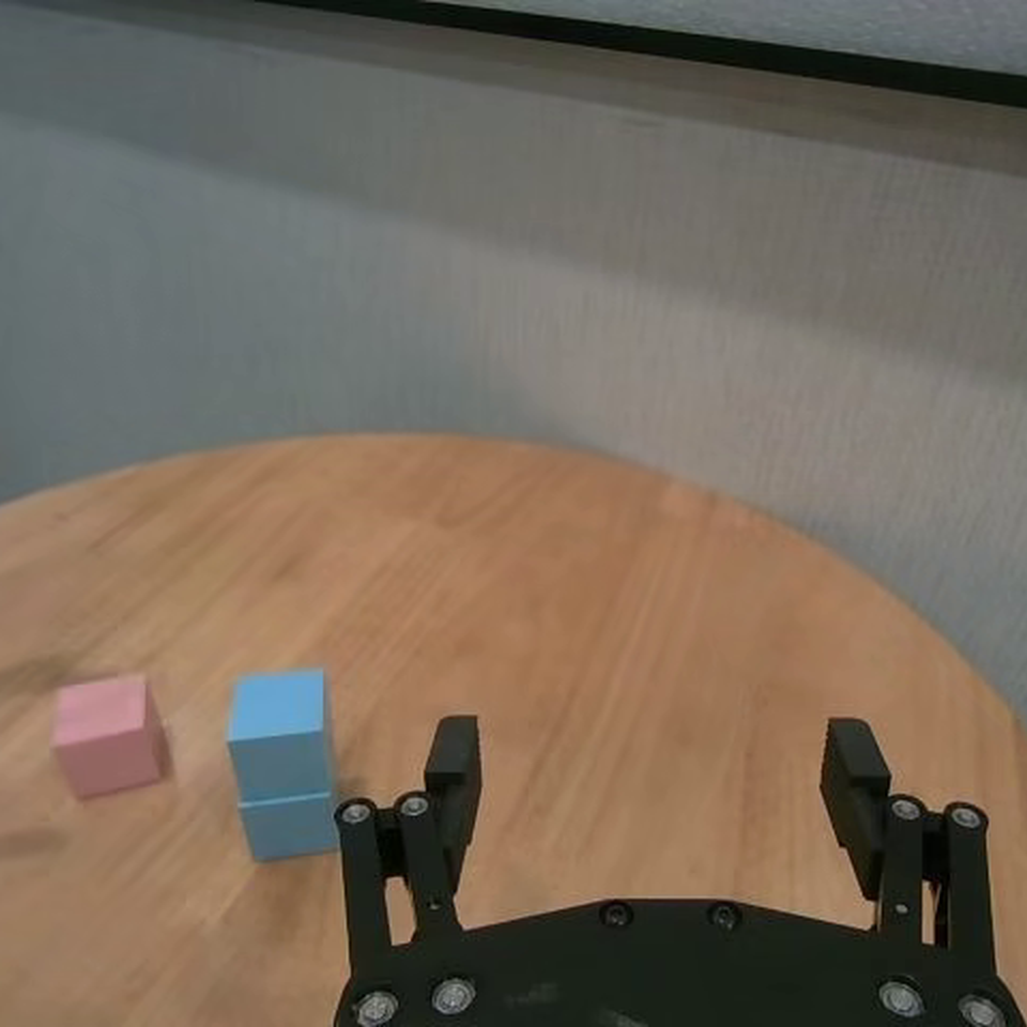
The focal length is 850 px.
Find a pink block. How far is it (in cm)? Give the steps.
Pixel: (110, 747)
Opposite edges: (94, 680), (119, 789)
Size in pixels = √((119 − 94)² + (789 − 680)²) = 112 px
Actual size ≈ 4.1 cm
Distance from the camera = focal length × actual size / size in pixels = 850 × 4.1 / 112 = 31.1 cm
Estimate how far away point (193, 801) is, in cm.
31.1
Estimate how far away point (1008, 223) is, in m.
0.372
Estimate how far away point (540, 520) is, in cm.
48.2
